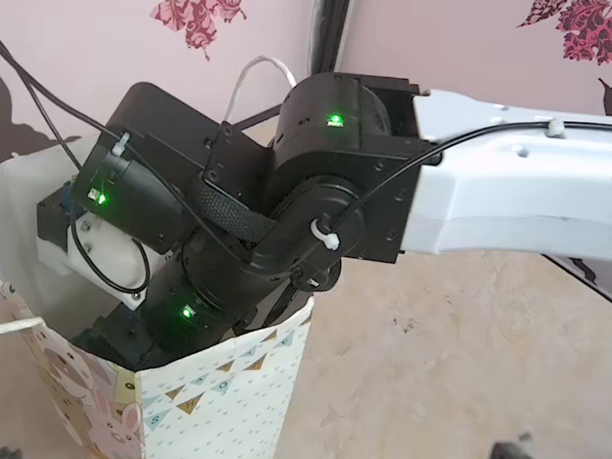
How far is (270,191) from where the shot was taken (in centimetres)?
24.0

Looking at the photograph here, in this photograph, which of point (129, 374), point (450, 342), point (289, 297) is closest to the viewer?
point (129, 374)

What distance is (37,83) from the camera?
60.1cm

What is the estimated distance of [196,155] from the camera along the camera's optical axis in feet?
0.793

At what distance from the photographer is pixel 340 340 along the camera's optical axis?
62.7cm

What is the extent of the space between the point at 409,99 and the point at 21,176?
27.2 cm

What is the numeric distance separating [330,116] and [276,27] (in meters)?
0.717

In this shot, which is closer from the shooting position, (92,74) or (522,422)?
(522,422)

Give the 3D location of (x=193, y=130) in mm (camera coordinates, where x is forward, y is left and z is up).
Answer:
(251, 58, 47)

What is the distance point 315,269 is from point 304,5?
2.545 ft

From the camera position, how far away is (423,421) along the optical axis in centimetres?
57.9

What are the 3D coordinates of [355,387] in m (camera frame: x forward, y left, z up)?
(0.589, -0.049, -0.159)

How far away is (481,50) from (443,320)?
1.290 ft

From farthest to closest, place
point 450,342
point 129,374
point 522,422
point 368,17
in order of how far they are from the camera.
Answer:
point 368,17, point 450,342, point 522,422, point 129,374

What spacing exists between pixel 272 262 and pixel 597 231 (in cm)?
14.6

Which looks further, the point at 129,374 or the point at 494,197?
the point at 129,374

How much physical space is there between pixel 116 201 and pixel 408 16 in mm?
743

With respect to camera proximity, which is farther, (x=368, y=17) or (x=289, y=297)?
(x=368, y=17)

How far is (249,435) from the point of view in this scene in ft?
1.247

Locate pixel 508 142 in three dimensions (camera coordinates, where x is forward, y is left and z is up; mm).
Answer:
(234, -86, 36)

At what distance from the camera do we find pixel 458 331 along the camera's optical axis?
2.204 ft

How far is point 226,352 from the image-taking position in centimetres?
28.2

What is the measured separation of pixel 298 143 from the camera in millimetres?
229
